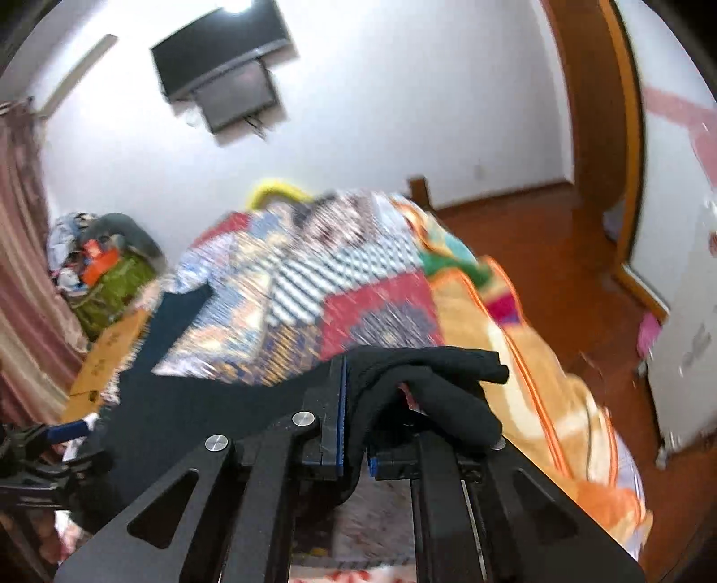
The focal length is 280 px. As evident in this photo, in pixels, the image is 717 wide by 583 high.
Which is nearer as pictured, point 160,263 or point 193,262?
point 193,262

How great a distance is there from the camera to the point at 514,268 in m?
1.136

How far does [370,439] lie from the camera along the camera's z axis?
7.4 cm

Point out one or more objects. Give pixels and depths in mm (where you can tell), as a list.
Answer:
- brown wooden floor [560, 250]: 1109 mm
- orange blanket [537, 381]: 250 mm
- dark flat screen [216, 62]

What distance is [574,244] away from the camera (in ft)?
3.612

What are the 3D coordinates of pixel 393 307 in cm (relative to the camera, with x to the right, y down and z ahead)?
(6.2, 1.5, 39.4)

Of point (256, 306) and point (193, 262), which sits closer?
point (256, 306)

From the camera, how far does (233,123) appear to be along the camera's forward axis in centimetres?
119.7

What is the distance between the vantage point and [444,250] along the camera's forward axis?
44.9 centimetres

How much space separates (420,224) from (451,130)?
4.276 ft

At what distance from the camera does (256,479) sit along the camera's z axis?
0.052 meters

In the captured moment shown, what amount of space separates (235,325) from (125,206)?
5.574ft

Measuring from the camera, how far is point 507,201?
5.308 ft

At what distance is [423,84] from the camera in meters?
1.170

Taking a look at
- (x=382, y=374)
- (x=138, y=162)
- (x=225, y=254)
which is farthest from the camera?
(x=138, y=162)

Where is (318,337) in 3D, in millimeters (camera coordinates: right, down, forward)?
(-45, 57, 402)

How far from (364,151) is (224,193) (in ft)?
2.769

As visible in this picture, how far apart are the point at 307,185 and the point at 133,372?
1.321 m
